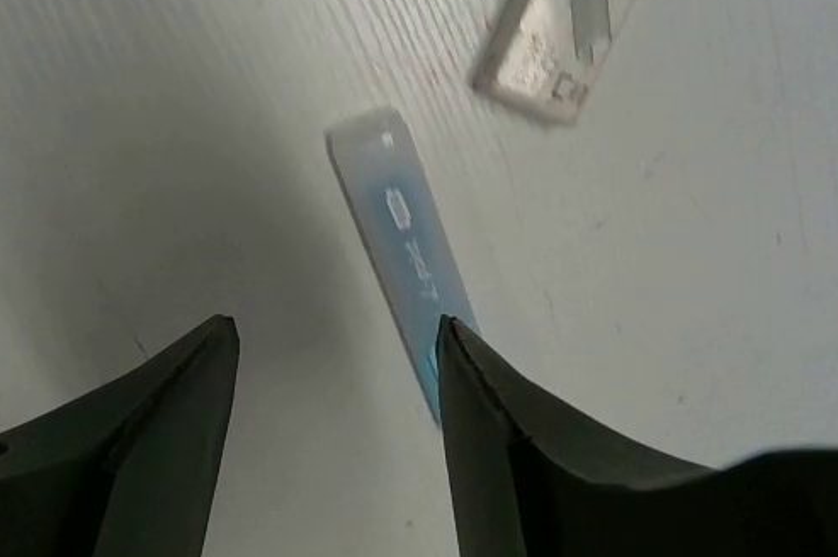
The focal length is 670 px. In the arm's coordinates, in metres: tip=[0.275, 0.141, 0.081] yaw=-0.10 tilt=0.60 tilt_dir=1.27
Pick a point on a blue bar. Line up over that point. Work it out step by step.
Blue bar: pixel (408, 257)
Going straight down, the gripper lands at: (316, 244)
Gap right in the picture ≈ 0.029 m
Gap up in the picture ≈ -0.003 m
Picture right, in the arm's axes = (cos(yaw), sin(yaw)) = (cos(-0.10), sin(-0.10)) = (0.995, -0.100)
Picture up, in the arm's axes = (-sin(yaw), cos(yaw)) = (0.100, 0.995)
Move = gap right · picture right + gap up · picture up = 0.029 · (0.995, -0.100) + (-0.003) · (0.100, 0.995) = (0.029, -0.006) m
Goal = tip + move = (0.275, 0.141) + (0.029, -0.006) = (0.304, 0.135) m
Length of the move = √(0.029² + (-0.006)²) = 0.030 m
Lined up to begin with (within 0.02 m)? 0.030 ≥ 0.02, so no
